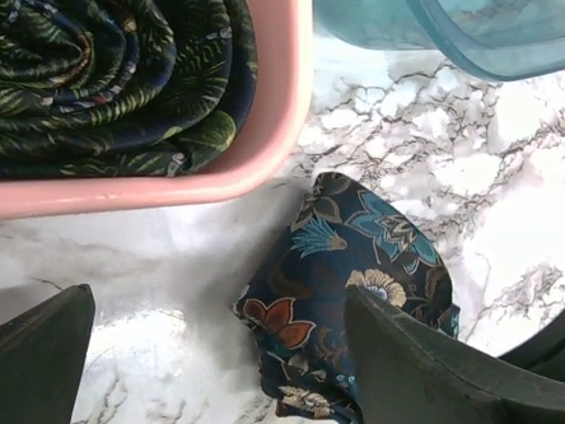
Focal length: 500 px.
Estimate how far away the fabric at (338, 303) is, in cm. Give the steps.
Real span ≈ 8.4 cm
Endpoints: (261, 381), (415, 227)
Span in pixels = √((415 - 261)² + (381 - 227)²) = 218 px
Distance = focal length · real span / span in pixels = 500 · 8.4 / 218 = 19.3 cm
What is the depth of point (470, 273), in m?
0.32
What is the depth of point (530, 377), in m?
0.08
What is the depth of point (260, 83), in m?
0.11
